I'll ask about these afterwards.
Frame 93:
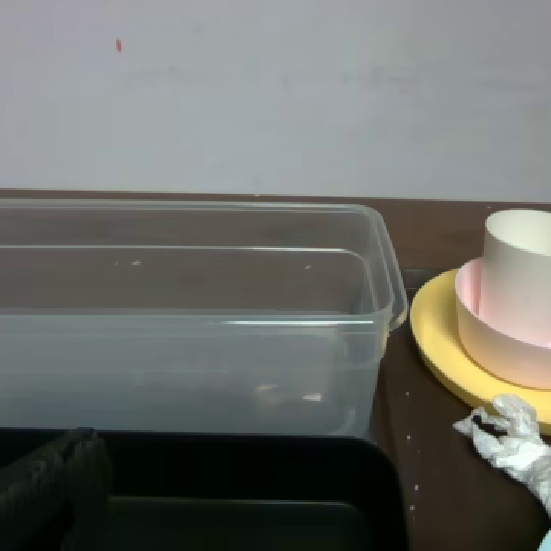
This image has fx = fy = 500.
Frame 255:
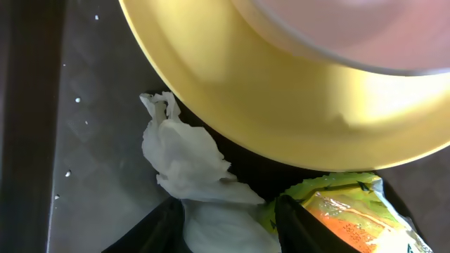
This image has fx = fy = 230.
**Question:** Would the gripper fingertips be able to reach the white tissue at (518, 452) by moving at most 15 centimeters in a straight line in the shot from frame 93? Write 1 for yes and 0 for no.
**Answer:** 0

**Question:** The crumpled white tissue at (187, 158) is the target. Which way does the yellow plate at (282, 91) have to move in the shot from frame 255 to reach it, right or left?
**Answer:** left

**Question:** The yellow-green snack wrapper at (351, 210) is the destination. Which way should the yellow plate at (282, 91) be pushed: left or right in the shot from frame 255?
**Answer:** right

